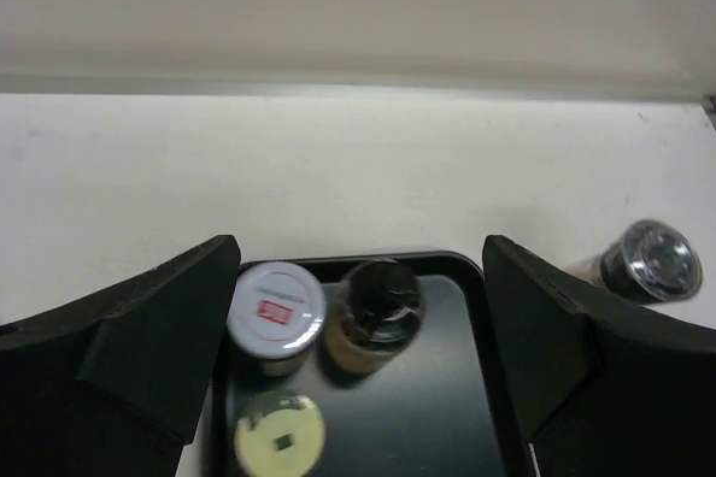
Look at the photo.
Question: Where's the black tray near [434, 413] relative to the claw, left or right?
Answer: right

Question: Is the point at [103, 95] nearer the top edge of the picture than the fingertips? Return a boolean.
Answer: True

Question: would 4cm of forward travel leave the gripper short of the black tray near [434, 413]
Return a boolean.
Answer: False

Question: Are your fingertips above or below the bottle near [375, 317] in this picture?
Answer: Above

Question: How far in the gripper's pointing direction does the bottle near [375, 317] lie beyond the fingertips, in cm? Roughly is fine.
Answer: 5

